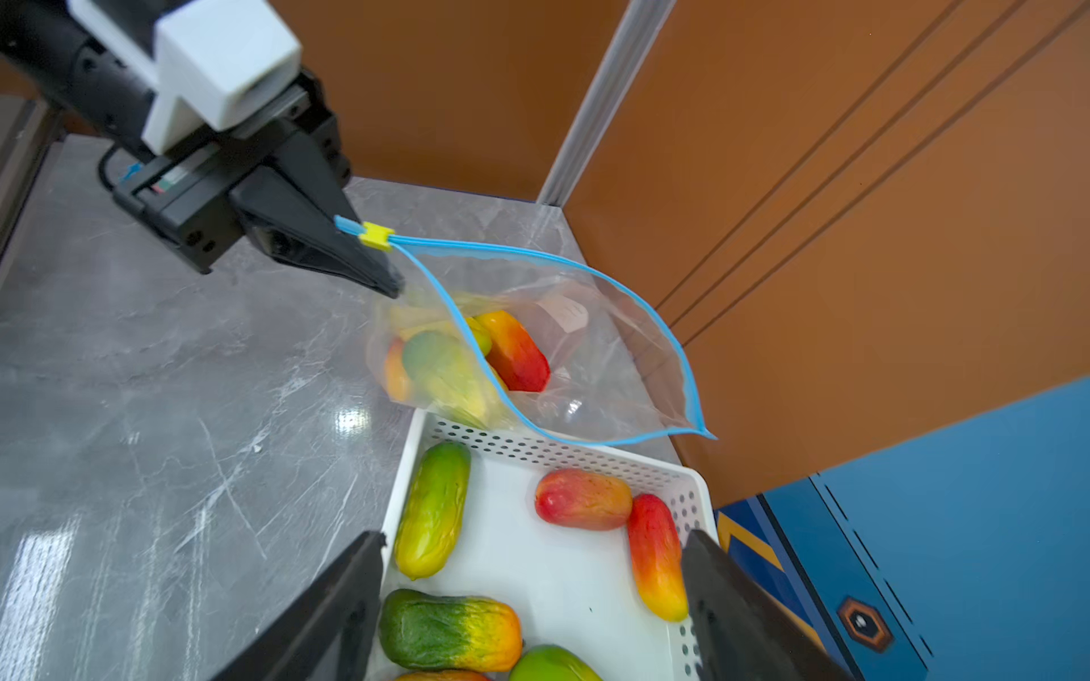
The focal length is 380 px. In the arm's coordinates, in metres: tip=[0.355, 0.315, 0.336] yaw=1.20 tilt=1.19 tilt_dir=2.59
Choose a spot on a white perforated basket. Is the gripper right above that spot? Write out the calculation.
White perforated basket: at (558, 573)
Spot straight below the gripper: (376, 631)
Offset right in the picture ≈ 0.172 m
Offset up in the picture ≈ 0.052 m
Picture right, in the arm's axes = (cos(yaw), sin(yaw)) = (cos(1.20), sin(1.20)) = (0.362, 0.932)
Picture up, in the arm's axes = (-sin(yaw), cos(yaw)) = (-0.932, 0.362)
Move = offset right × picture right + offset up × picture up = 0.172 × (0.362, 0.932) + 0.052 × (-0.932, 0.362) = (0.014, 0.179) m
New position = tip + move = (0.355, 0.315) + (0.014, 0.179) = (0.369, 0.494) m
Distance to move = √(0.014² + 0.179²) = 0.180 m
Lined up (within 0.02 m)? 0.180 ≥ 0.02, so no
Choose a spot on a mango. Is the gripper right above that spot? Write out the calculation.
Mango: at (585, 500)
Spot straight below the gripper: (376, 631)
Offset right in the picture ≈ 0.180 m
Offset up in the picture ≈ 0.109 m
Picture right, in the arm's axes = (cos(yaw), sin(yaw)) = (cos(1.20), sin(1.20)) = (0.362, 0.932)
Picture up, in the arm's axes = (-sin(yaw), cos(yaw)) = (-0.932, 0.362)
Move = offset right × picture right + offset up × picture up = 0.180 × (0.362, 0.932) + 0.109 × (-0.932, 0.362) = (-0.036, 0.207) m
New position = tip + move = (0.355, 0.315) + (-0.036, 0.207) = (0.319, 0.522) m
Distance to move = √((-0.036)² + 0.207²) = 0.210 m
Lined up (within 0.02 m)? 0.210 ≥ 0.02, so no
